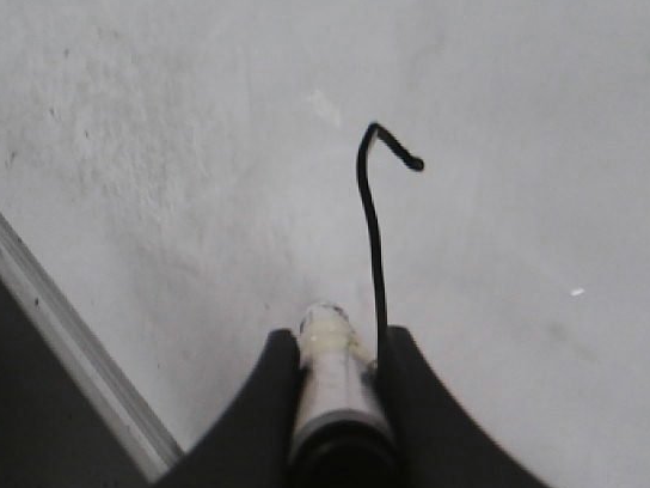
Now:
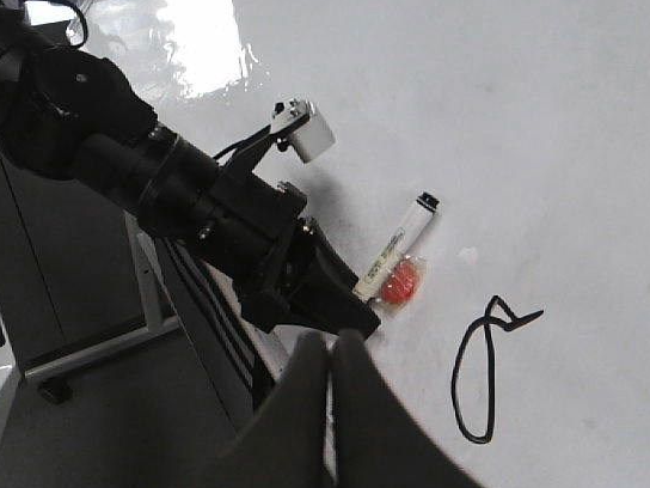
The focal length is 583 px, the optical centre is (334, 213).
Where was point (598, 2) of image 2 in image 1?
out of view
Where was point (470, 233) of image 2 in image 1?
[321, 19]
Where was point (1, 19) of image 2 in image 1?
moved
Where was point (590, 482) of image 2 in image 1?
[562, 424]
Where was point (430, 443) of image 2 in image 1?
on the gripper
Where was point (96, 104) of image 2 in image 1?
moved
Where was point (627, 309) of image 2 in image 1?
[615, 112]
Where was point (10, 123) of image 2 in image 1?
moved
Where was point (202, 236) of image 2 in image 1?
moved
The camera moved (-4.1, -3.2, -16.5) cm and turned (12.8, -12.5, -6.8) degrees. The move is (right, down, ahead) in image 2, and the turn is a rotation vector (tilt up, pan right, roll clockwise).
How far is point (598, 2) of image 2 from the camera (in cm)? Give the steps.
Same point in image 1: out of view, so can't triangulate
Estimated depth: about 36.5 cm
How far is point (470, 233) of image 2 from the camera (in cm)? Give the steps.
Same point in image 1: (321, 19)
Lens distortion: small
With the camera's turn undone = (321, 19) rotated by (-12.8, 12.5, 6.8) degrees = (463, 161)
Parallax in y = 161 - 233 = -72 px
Pixels from centre = 161 - 213 = -52 px
Depth = (focal length * move down - pixels from centre * move ahead) / parallax = (583 * (-3.2) - (-52) * (-16.5)) / (-72) = (-1865.6 - 858) / (-72) = -2723.6 / (-72) = 37.8 cm
